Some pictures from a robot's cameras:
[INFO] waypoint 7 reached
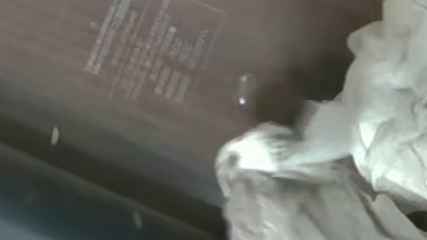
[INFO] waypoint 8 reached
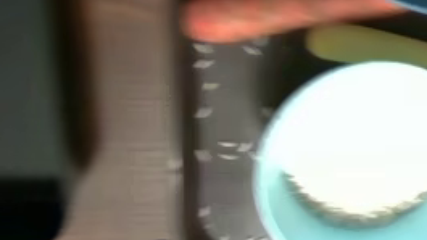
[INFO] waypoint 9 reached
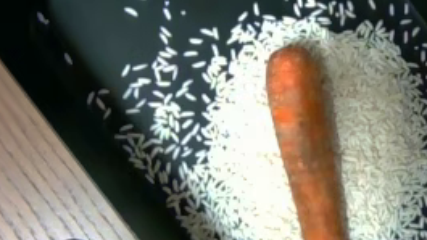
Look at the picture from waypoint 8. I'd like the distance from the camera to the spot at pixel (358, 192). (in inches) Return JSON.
{"result_in": 11.7}
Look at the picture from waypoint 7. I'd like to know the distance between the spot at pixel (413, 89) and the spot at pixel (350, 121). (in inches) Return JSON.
{"result_in": 0.9}
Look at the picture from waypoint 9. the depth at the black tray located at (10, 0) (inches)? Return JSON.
{"result_in": 10.5}
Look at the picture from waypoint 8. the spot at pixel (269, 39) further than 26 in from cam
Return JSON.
{"result": false}
